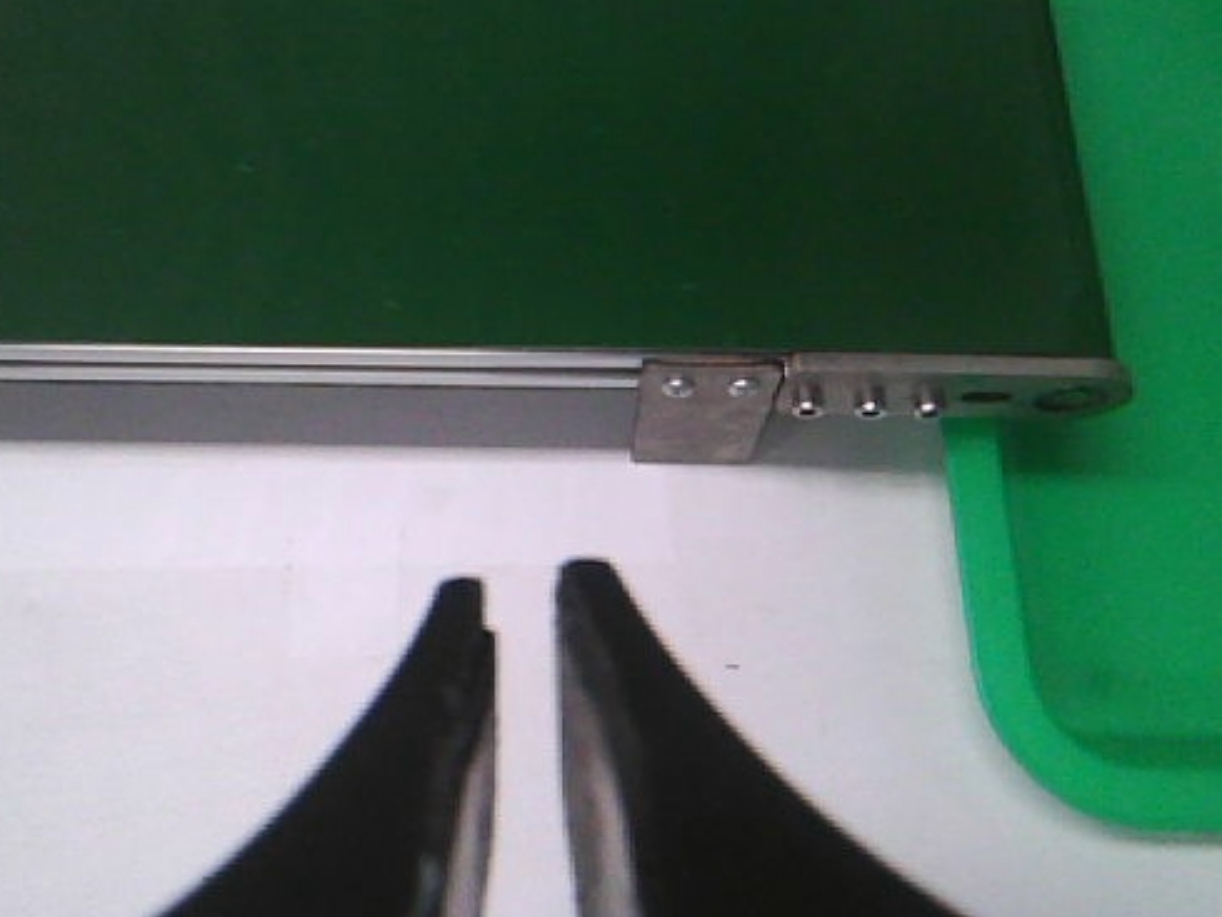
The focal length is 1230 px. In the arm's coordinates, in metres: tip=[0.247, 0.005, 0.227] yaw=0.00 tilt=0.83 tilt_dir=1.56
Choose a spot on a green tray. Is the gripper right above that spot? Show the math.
Green tray: pixel (1140, 543)
Where the gripper would land: (541, 845)
Error right in the image ≈ 0.163 m
Error up in the image ≈ 0.073 m
Image right, in the arm's axes = (cos(yaw), sin(yaw)) = (cos(0.00), sin(0.00)) = (1.000, 0.000)
Image up, in the arm's axes = (-sin(yaw), cos(yaw)) = (0.000, 1.000)
Move = error right × image right + error up × image up = 0.163 × (1.000, 0.000) + 0.073 × (0.000, 1.000) = (0.163, 0.073) m
Target = tip + move = (0.247, 0.005) + (0.163, 0.073) = (0.410, 0.078) m
Length of the move = √(0.163² + 0.073²) = 0.179 m
Lined up (within 0.02 m)? 0.179 ≥ 0.02, so no
